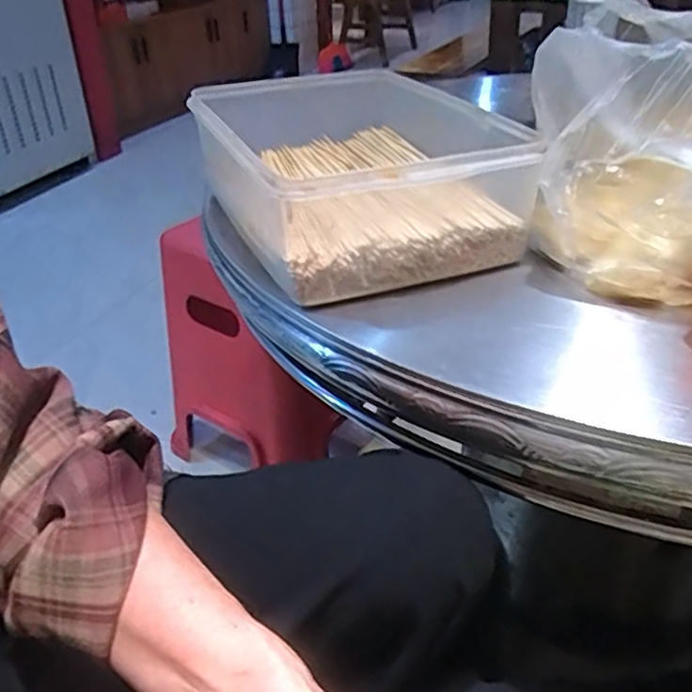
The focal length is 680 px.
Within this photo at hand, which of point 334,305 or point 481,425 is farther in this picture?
point 334,305

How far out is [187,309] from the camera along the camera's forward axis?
1175 mm

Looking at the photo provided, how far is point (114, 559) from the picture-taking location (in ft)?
0.998

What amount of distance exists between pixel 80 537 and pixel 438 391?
0.193 m

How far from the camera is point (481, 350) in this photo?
39.7 centimetres

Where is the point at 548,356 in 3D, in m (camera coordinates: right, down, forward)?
(0.115, 0.006, 0.387)

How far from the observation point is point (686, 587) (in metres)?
0.764

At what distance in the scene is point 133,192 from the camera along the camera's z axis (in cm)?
247.7

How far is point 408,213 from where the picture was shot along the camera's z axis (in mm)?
479

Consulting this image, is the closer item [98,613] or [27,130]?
[98,613]

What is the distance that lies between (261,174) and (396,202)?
0.125 metres

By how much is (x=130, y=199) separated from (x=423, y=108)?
81.35 inches

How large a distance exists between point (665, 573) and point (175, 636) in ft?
2.001

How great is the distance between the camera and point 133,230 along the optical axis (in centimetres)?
238.4

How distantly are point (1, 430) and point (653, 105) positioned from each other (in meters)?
0.392

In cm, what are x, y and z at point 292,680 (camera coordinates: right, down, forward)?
(-2.2, 13.9, 28.5)

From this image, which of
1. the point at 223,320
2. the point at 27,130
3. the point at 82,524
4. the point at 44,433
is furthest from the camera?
the point at 27,130

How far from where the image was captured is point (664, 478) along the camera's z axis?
0.337 meters

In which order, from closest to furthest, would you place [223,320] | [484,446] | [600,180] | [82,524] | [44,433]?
1. [82,524]
2. [44,433]
3. [484,446]
4. [600,180]
5. [223,320]

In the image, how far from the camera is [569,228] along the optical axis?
428mm

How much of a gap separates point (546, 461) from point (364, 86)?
42.4 cm

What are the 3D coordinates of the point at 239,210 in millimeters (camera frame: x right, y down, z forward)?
(-80, -102, 515)
